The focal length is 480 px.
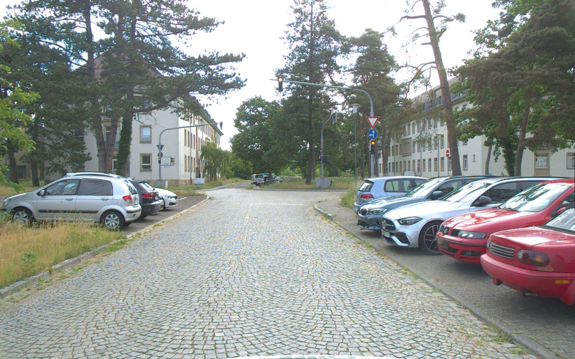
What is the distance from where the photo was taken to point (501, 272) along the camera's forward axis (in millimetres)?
5756

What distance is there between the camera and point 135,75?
32745mm

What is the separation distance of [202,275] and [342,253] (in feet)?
11.3

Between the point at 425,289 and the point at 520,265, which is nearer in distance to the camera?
the point at 520,265

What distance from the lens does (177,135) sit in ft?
204

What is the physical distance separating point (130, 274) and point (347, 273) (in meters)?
3.45

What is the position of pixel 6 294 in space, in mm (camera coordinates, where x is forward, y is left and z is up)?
(6568, 3887, -1528)

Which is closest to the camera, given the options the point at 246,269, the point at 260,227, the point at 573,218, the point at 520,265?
the point at 520,265

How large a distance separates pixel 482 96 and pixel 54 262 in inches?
603

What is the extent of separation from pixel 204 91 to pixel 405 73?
1459cm

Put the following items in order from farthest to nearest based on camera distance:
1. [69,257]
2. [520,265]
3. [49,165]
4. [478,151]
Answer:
1. [478,151]
2. [49,165]
3. [69,257]
4. [520,265]

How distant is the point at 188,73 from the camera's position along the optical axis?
3424 centimetres

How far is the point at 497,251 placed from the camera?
19.8ft

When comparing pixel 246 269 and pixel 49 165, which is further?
pixel 49 165

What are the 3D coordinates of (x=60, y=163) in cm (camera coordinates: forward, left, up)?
(5400, 2593, 139)

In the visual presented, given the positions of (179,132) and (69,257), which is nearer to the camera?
(69,257)

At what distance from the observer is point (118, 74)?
33.7 meters

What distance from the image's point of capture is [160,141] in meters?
53.0

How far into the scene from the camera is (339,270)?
313 inches

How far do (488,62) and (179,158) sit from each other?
166ft

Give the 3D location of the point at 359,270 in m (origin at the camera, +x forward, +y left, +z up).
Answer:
(8.00, -1.12, -1.48)

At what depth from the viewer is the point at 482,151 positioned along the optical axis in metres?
64.8

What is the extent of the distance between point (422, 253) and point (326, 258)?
2.19 meters
